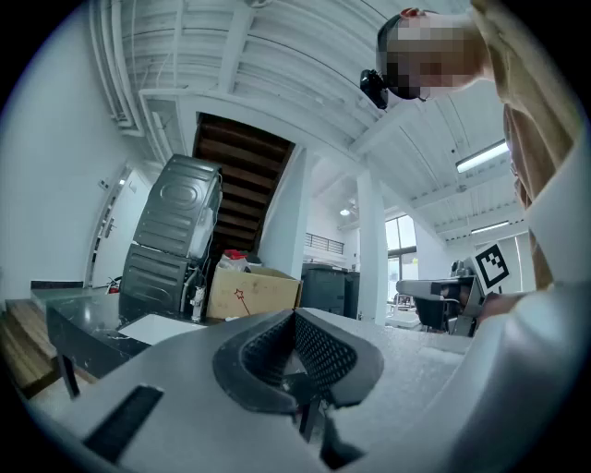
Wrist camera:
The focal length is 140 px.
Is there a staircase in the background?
Yes, there is a brown staircase in the background.

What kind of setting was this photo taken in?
An indoor workshop or office space

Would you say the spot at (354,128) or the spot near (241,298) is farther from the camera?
The spot at (354,128)

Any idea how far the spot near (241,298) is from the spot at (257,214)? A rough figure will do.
~6 feet

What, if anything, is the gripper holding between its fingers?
The gripper doesn't appear to be holding anything.

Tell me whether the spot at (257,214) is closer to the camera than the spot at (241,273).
No

